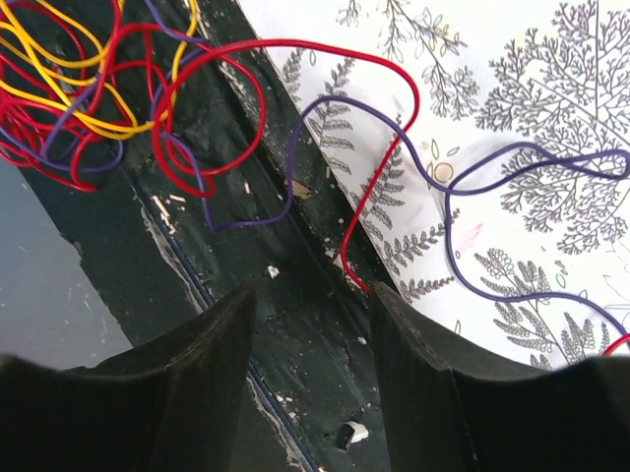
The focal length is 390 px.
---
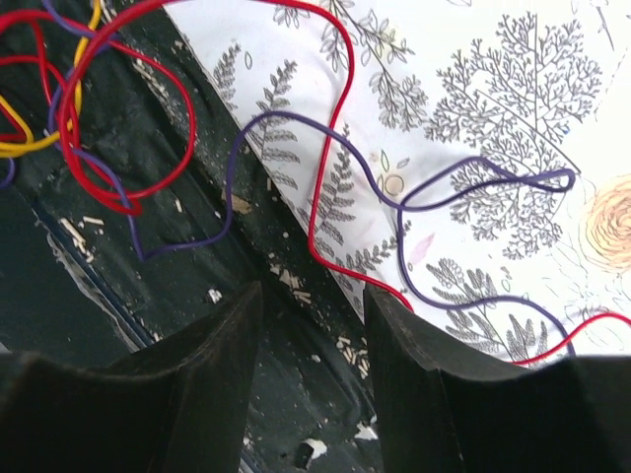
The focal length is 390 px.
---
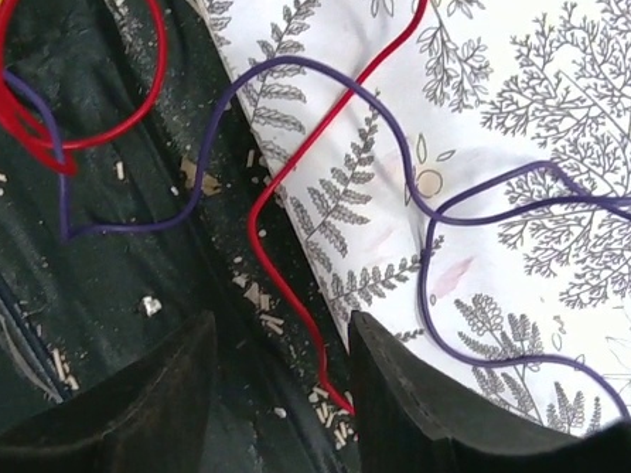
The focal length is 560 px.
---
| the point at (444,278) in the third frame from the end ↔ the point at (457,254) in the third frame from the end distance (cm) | 1.2 |
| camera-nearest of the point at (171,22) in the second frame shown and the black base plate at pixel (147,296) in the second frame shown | point at (171,22) in the second frame shown |
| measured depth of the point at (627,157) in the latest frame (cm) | 15.2 |
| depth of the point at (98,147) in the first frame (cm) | 18.5 |
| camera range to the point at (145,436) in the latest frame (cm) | 7.0 |
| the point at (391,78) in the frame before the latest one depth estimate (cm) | 13.3 |
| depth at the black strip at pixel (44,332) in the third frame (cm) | 16.2 |
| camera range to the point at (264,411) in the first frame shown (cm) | 19.8 |
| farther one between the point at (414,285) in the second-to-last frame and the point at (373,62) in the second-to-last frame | point at (414,285) in the second-to-last frame |
